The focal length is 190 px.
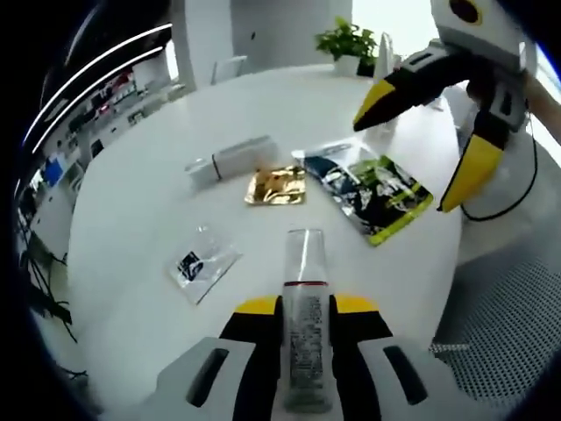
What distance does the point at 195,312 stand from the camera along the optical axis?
4.66 inches

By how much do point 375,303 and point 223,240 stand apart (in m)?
0.14

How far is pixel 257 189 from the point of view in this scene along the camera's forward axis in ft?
0.66

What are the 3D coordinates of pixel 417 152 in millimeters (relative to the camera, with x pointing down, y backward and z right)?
(-111, -261, 205)

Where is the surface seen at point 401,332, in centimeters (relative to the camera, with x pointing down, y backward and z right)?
(8.9, -10.7, 7.8)

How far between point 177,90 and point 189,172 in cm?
245.7

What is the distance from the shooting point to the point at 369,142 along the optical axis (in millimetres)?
268

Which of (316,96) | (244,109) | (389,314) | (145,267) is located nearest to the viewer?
(389,314)

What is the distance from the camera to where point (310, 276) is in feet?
0.35

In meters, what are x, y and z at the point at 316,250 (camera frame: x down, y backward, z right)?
(0.023, -0.122, 0.012)

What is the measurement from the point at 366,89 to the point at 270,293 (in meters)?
0.76

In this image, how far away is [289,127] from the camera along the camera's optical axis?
0.981 ft

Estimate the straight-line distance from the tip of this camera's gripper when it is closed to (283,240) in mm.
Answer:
49

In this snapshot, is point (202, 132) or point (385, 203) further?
point (202, 132)

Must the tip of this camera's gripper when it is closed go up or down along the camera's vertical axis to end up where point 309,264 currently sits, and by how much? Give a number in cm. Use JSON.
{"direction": "up", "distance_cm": 2.1}

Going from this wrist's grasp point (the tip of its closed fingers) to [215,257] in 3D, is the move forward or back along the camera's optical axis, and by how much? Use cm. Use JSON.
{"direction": "forward", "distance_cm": 2.6}

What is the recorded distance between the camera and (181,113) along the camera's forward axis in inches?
17.94

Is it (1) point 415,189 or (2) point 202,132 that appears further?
(2) point 202,132

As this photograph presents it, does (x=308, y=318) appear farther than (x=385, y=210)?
No

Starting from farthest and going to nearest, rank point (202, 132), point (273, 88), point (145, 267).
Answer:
point (273, 88)
point (202, 132)
point (145, 267)

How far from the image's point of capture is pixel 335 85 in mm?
560

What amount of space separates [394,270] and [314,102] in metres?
0.42

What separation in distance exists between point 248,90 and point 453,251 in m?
0.71

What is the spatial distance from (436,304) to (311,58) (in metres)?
2.93

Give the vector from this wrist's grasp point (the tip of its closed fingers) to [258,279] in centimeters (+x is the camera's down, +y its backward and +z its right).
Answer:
(-0.1, -1.5, -3.0)

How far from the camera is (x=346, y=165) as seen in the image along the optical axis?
0.22 m

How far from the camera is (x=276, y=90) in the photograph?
0.50 meters
